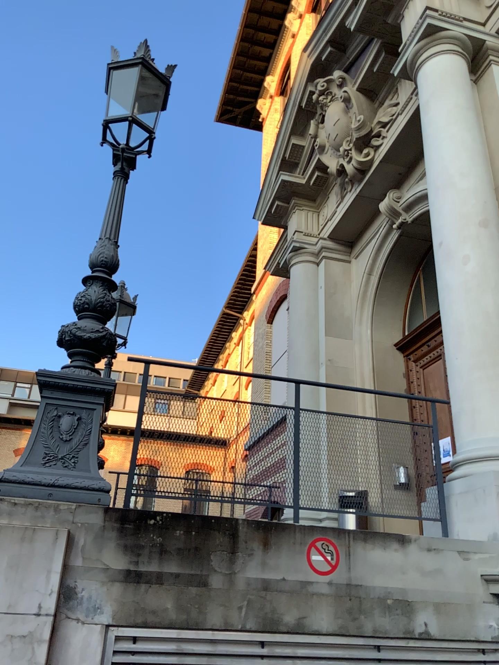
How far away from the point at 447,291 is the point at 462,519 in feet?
6.09

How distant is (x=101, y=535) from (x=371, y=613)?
154cm

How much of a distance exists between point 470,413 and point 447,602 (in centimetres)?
141

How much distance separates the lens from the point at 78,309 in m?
3.55

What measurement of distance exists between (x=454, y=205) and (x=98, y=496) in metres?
3.82

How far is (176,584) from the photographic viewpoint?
284 cm

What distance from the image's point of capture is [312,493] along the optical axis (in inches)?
144

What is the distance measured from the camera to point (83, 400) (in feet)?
10.8

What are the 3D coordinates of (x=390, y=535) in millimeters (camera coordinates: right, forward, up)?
(847, 3293, -1257)

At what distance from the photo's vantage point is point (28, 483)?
2.91 m

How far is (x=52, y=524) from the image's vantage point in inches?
108

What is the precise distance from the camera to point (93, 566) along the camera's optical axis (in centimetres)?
276

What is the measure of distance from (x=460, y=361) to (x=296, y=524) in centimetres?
201

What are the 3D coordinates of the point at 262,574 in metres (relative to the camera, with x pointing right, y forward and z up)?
(0.08, 2.96, -1.34)

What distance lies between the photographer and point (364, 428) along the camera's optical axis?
12.7 feet

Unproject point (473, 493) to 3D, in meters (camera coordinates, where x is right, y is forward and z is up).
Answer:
(1.54, 3.77, -1.15)

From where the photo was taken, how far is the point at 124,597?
2.75 metres
